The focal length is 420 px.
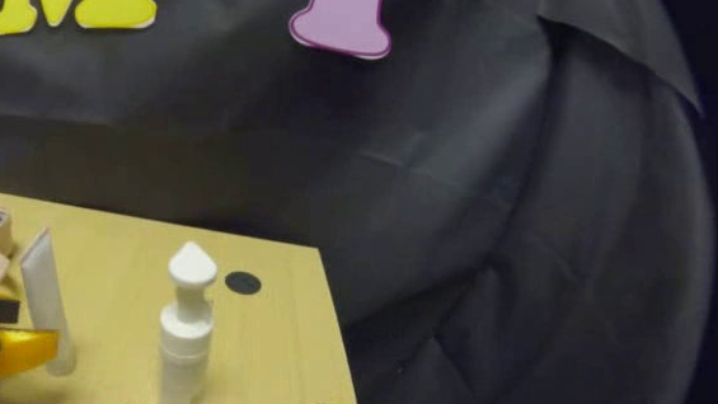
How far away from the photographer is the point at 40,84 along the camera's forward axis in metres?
0.565

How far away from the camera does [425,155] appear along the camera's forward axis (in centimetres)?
80.3

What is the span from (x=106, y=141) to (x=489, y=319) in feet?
2.970

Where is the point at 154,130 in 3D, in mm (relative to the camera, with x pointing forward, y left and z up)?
(647, 337, 152)

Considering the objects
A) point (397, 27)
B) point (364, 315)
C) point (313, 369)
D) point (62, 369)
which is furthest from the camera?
point (364, 315)

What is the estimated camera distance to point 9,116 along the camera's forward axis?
0.567 metres

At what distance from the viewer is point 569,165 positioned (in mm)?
814

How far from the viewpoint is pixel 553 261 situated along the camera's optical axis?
2.686 feet

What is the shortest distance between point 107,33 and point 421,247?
0.759 meters

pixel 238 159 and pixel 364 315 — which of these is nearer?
pixel 238 159

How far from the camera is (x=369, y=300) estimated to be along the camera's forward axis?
0.911 metres

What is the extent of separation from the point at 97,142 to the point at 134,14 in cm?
27.3

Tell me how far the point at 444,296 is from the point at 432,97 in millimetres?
506

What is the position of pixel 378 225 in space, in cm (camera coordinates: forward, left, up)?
(83.5, -3.9, -5.0)

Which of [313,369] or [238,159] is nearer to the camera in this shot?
[313,369]

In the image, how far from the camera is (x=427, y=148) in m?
0.799

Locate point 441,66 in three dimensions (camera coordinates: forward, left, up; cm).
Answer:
(74.7, -17.1, 28.7)

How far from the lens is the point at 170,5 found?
0.570m

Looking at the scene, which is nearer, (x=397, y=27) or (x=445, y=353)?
(x=397, y=27)

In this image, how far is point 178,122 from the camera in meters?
0.651

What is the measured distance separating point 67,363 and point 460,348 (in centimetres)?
86.0

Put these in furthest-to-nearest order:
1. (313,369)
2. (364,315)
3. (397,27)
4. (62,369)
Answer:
1. (364,315)
2. (397,27)
3. (313,369)
4. (62,369)

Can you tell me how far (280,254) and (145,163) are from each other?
12.10 inches
